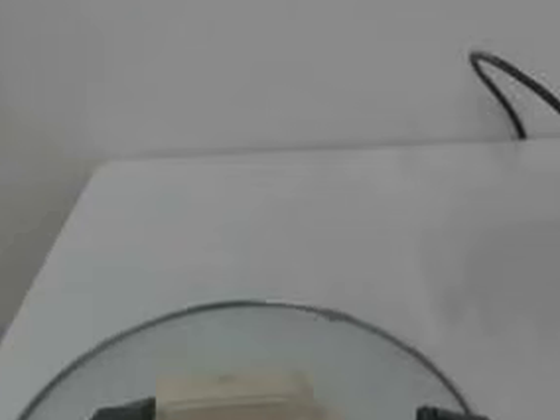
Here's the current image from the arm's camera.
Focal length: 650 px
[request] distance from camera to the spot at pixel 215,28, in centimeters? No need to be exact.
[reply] 64 centimeters
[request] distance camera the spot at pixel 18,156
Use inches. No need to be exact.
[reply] 27 inches
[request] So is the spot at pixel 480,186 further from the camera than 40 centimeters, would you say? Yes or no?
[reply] yes
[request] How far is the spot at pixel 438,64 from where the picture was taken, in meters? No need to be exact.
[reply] 0.66 meters
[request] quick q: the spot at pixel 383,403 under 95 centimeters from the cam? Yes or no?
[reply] yes
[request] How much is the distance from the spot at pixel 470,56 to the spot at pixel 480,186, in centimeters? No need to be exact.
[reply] 12 centimeters
